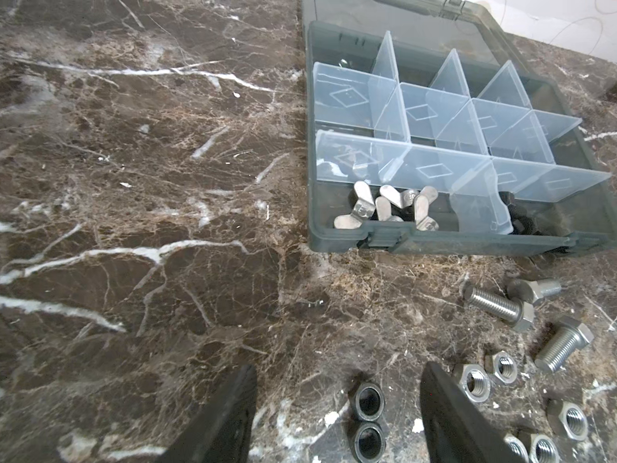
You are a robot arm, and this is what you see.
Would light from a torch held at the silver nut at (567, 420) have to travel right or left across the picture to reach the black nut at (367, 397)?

Left.

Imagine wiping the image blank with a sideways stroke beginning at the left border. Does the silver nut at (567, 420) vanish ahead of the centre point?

No.

